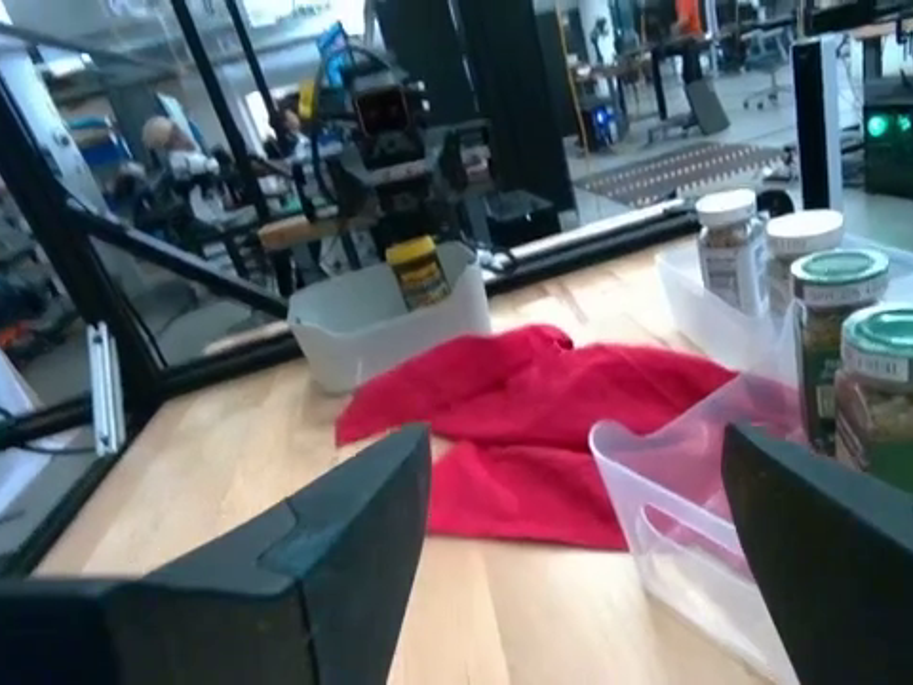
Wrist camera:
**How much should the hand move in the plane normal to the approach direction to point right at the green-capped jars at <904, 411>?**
Right: 0.131 meters, down: 0.049 meters.

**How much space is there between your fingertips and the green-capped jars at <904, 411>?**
Approximately 0.177 meters.

